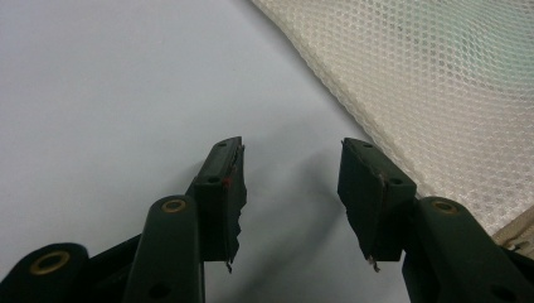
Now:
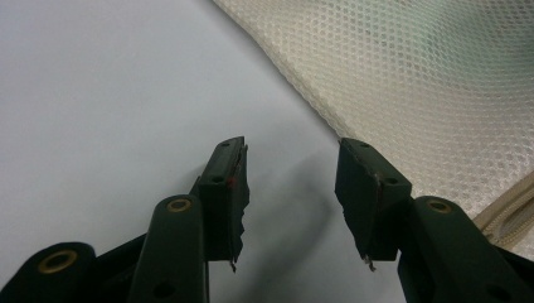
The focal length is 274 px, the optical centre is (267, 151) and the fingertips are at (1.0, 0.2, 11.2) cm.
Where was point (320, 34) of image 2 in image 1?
[351, 28]
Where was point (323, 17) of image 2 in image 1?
[354, 10]
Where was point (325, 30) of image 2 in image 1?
[356, 25]
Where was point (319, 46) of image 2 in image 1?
[349, 40]
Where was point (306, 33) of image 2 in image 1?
[336, 27]
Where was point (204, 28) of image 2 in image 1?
[231, 18]
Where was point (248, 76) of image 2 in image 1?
[274, 68]
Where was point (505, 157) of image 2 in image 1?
out of view
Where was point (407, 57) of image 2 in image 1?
[440, 55]
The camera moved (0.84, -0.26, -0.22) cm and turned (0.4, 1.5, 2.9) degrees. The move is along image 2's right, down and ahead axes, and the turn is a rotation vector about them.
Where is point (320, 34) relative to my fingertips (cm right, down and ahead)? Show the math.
Match in image 1: (351, 28)
Lens distortion: small
With the camera's turn undone = (351, 28) rotated by (-0.4, -1.5, -2.9) degrees = (337, 27)
Disparity in x = 337 - 320 = 17 px
Pixels from centre = 337 - 267 = 70 px
Depth = (focal length × move right - pixels from centre × move ahead) / disparity = (274 × 0.84 - 70 × (-0.22)) / 17 = (230.16 - (-15.4)) / 17 = 245.56 / 17 = 14.4 cm
Right of the camera = (x - centre x) × depth / focal length = (320 - 267) × 14.4 / 274 = 2.8 cm
Down from the camera = (y - centre y) × depth / focal length = (34 - 151) × 14.4 / 274 = -6.1 cm
Offset = (right, down, depth) - fingertips = (2.8, -6.1, 14.4) - (1.0, 0.2, 11.2) = (1.8, -6.3, 3.2) cm
Between the fingers? no
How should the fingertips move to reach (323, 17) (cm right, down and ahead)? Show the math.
Match in image 1: (354, 10)
Lens distortion: small
With the camera's turn undone = (354, 10) rotated by (-0.4, -1.5, -2.9) degrees = (339, 9)
Disparity in x = 339 - 323 = 16 px
Pixels from centre = 339 - 267 = 72 px
Depth = (focal length × move right - pixels from centre × move ahead) / disparity = (274 × 0.84 - 72 × (-0.22)) / 16 = (230.16 - (-15.84)) / 16 = 246 / 16 = 15.4 cm
Right of the camera = (x - centre x) × depth / focal length = (323 - 267) × 15.4 / 274 = 3.1 cm
Down from the camera = (y - centre y) × depth / focal length = (17 - 151) × 15.4 / 274 = -7.5 cm
Offset = (right, down, depth) - fingertips = (3.1, -7.5, 15.4) - (1.0, 0.2, 11.2) = (2.1, -7.7, 4.2) cm
Between the fingers? no
